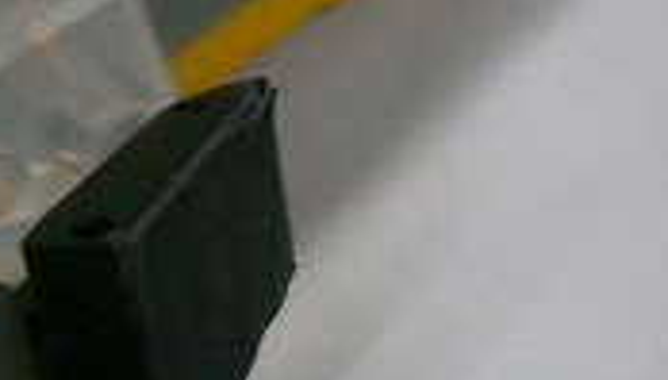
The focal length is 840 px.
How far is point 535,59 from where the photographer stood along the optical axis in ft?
1.127

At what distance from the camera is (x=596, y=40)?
34.6cm

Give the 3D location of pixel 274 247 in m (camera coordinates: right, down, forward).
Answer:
(-0.007, 0.007, 0.110)

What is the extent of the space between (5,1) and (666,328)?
23.4cm

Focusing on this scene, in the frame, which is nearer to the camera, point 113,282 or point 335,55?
point 113,282

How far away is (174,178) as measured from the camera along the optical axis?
0.290ft

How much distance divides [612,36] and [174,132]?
288mm

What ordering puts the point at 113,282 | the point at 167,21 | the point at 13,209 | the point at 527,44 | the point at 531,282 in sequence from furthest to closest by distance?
the point at 527,44, the point at 167,21, the point at 531,282, the point at 13,209, the point at 113,282

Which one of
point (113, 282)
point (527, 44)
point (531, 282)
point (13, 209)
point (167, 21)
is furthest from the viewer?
point (527, 44)

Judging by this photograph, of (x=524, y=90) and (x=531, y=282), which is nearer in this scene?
(x=531, y=282)

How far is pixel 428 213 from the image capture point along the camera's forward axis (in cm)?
31.2

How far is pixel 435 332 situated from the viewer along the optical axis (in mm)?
287

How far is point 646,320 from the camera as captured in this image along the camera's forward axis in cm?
28.1

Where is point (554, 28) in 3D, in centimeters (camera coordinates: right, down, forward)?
(9.5, -7.0, 35.1)

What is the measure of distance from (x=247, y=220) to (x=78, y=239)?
0.026m

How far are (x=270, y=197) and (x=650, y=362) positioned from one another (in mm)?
210

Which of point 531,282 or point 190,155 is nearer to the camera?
point 190,155

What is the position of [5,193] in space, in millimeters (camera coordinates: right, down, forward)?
(-62, 1, 181)

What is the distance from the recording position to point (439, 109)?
33.4 cm

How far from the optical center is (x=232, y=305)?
9.8 cm

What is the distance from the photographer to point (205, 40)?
0.330 metres

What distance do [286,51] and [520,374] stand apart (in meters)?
0.164
